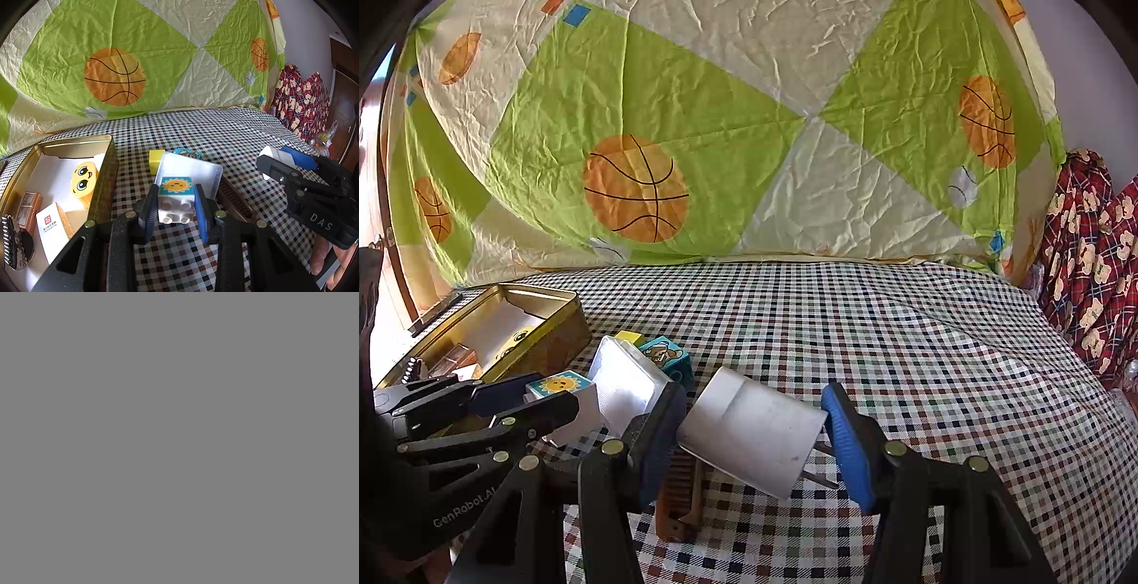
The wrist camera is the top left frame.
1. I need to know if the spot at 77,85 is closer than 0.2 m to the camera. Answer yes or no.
no
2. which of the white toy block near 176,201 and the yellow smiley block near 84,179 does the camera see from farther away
the yellow smiley block
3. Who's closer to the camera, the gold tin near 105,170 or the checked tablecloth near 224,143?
the gold tin
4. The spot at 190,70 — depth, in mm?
roughly 337 mm
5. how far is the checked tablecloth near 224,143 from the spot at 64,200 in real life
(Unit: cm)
roughly 31.9 cm
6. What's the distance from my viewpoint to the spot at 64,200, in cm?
roughly 14.2 cm
